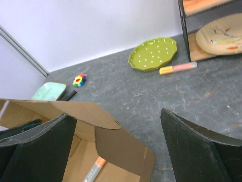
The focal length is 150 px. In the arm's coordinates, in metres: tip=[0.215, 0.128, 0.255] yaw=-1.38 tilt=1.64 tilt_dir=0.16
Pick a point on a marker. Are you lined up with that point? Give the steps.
Marker: at (94, 171)
Where the gripper would land if lowered straight down: (168, 176)
Error right in the picture ≈ -0.173 m
Error up in the picture ≈ 0.028 m
Picture right, in the arm's axes = (cos(yaw), sin(yaw)) = (cos(-1.38), sin(-1.38)) = (0.190, -0.982)
Picture up, in the arm's axes = (-sin(yaw), cos(yaw)) = (0.982, 0.190)
Move = error right * picture right + error up * picture up = -0.173 * (0.190, -0.982) + 0.028 * (0.982, 0.190) = (-0.005, 0.175) m
Goal = tip + move = (0.215, 0.128) + (-0.005, 0.175) = (0.210, 0.303) m
Distance to move = sqrt((-0.005)^2 + 0.175^2) = 0.175 m
Lined up (within 0.02 m)? 0.175 >= 0.02, so no
